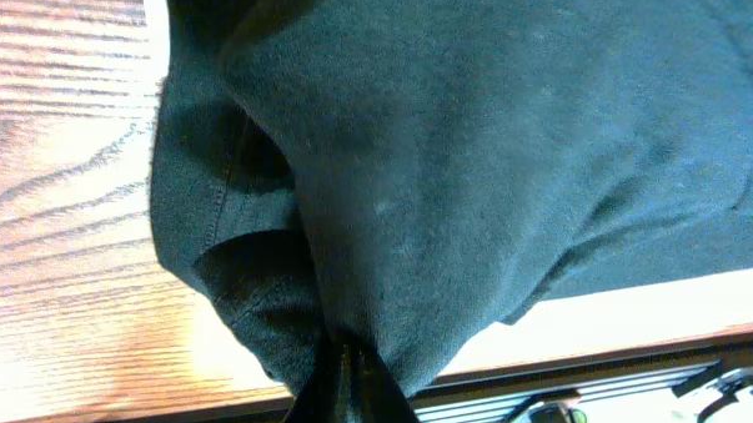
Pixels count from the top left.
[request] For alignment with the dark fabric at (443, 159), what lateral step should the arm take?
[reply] 27 mm right.
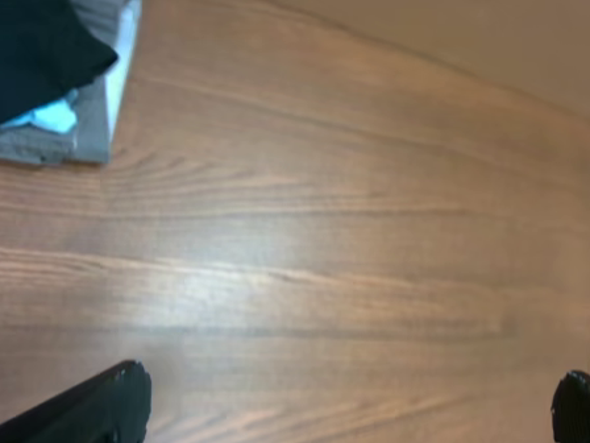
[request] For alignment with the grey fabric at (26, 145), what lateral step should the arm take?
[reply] 294 mm left.
